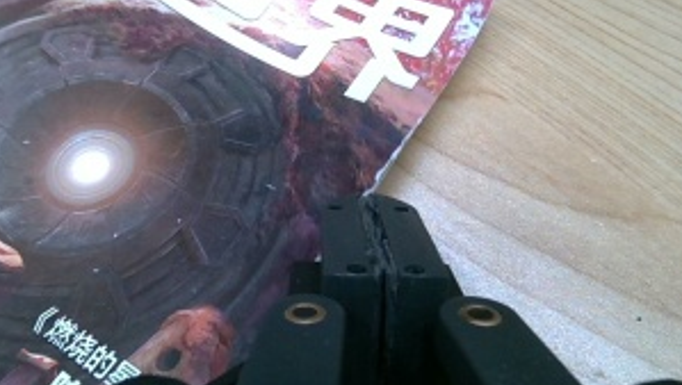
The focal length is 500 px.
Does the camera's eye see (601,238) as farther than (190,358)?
Yes

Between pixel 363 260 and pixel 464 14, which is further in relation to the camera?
pixel 464 14

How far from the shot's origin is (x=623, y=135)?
0.128 m

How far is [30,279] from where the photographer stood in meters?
0.110

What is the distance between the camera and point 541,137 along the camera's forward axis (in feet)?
0.421

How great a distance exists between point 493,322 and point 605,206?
0.067m

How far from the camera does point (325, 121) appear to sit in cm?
13.0

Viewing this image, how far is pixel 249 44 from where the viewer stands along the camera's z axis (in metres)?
0.144

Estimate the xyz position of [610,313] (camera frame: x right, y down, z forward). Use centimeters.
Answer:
(5.7, 2.6, 10.5)

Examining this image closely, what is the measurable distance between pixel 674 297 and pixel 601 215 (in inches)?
0.89

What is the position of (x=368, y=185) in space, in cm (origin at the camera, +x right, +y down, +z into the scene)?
(0.6, -0.1, 11.9)

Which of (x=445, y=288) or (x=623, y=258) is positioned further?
(x=623, y=258)

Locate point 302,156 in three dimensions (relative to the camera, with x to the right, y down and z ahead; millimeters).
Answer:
(-10, -9, 123)

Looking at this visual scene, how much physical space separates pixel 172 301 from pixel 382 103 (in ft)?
0.240

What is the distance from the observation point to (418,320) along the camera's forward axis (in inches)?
2.82

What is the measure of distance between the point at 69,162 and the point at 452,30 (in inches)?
4.33

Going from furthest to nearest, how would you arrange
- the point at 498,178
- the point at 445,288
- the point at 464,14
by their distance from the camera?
the point at 464,14, the point at 498,178, the point at 445,288

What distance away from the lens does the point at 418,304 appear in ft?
0.234

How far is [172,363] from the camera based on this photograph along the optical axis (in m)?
0.086

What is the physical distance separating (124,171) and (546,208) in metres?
0.104

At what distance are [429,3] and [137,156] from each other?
0.307ft

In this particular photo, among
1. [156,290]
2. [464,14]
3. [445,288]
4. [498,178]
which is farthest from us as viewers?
[464,14]

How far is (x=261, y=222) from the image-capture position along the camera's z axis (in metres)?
0.108
